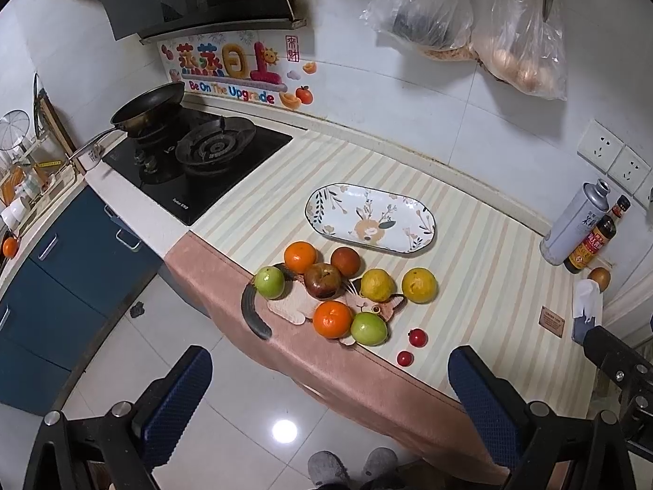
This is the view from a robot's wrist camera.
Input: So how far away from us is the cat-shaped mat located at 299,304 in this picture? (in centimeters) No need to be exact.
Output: 52 centimeters, roughly.
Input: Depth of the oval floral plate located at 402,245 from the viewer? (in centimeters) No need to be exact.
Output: I'd say 58 centimeters.
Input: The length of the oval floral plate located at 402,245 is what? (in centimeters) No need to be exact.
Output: close to 29 centimeters
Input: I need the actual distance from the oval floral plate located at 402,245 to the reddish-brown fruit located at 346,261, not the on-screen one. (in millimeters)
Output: Looks like 139 millimeters.
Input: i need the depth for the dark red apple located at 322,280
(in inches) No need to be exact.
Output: 19 inches from the camera.
